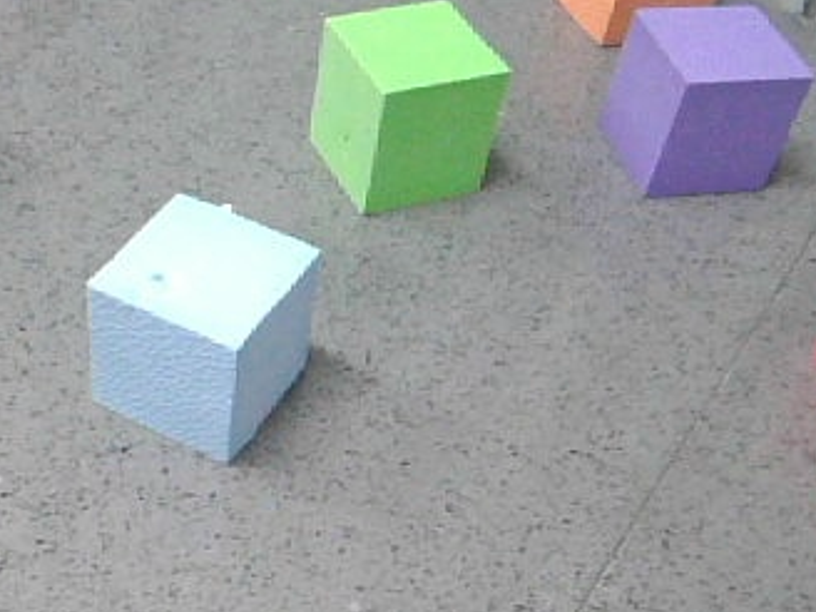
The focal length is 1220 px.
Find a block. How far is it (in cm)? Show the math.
Pixel: (205, 299)
Edges: (150, 425), (244, 219)
Size in the image = √((244 − 150)² + (425 − 219)²) = 226 px
Real size ≈ 8.2 cm
Distance from the camera = focal length × real size ÷ size in the image = 1220 × 8.2 ÷ 226 = 44.3 cm
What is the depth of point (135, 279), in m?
0.418
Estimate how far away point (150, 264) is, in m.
0.423
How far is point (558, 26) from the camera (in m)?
0.661
